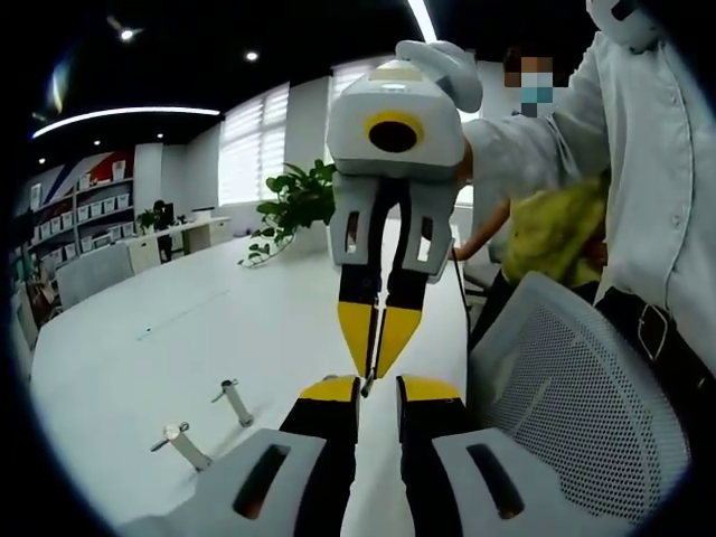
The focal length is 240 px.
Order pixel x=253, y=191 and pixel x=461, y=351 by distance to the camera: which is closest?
Closer: pixel x=461, y=351
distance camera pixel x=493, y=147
Around 181 millimetres.
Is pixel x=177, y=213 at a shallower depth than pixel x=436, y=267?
nope
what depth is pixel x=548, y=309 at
Close to 211 millimetres.
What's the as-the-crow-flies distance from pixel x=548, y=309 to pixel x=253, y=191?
About 3764 millimetres, straight-line.
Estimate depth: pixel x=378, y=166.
Pixel x=378, y=166 sits about 126 millimetres away.
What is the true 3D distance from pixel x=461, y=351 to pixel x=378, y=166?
approx 309 millimetres
